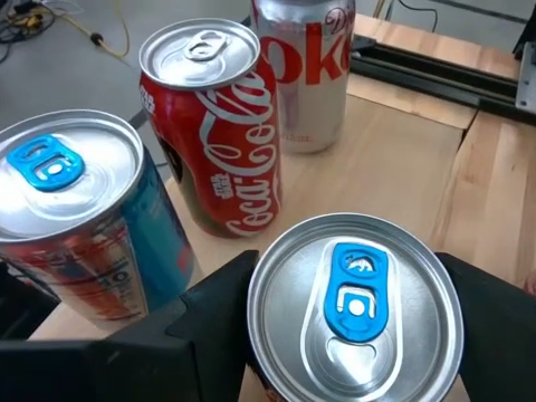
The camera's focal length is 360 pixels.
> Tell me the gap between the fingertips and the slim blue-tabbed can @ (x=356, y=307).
2.6cm
